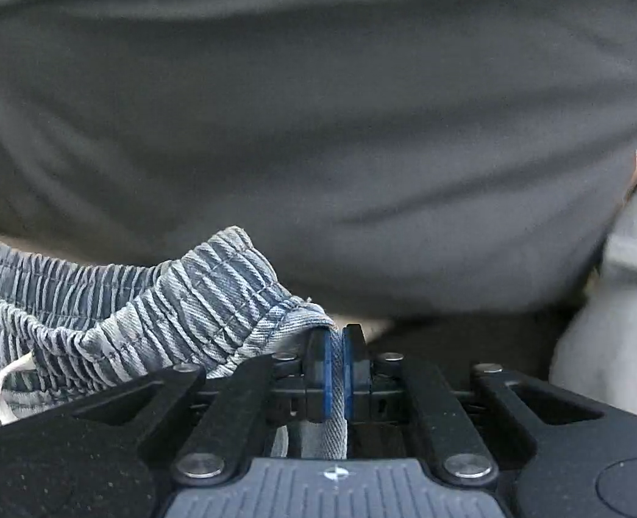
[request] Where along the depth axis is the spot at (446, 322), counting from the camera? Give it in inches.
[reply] 10.4 in.
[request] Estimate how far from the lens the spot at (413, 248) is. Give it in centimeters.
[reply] It's 22.5 cm away.
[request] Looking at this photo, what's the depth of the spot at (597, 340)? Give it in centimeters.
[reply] Roughly 22.2 cm.
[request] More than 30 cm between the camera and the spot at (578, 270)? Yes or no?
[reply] no
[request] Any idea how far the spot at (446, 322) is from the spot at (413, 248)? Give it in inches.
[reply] Estimated: 2.6 in.
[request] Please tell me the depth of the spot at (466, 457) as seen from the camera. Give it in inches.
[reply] Approximately 2.6 in.
